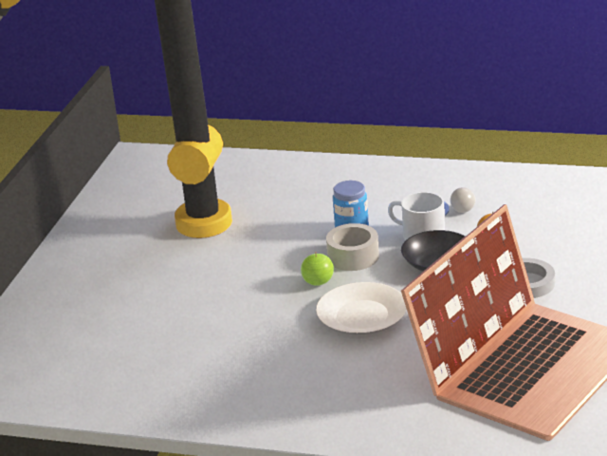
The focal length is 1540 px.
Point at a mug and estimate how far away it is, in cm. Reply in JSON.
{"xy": [419, 213], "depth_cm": 306.8}
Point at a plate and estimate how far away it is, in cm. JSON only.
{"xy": [361, 307], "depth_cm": 292.3}
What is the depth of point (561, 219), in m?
3.150
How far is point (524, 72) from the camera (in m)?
5.305
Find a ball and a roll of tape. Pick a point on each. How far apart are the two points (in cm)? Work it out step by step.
Ball: at (462, 199), depth ≈ 317.3 cm
Roll of tape: at (353, 247), depth ≈ 302.9 cm
Difference in the image plane ≈ 24.9 cm
Depth difference = 317.3 - 302.9 = 14.4 cm
Total distance = √(difference in the image plane² + depth difference²) = √(24.9² + 14.4²) = 28.8 cm
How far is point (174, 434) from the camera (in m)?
2.636
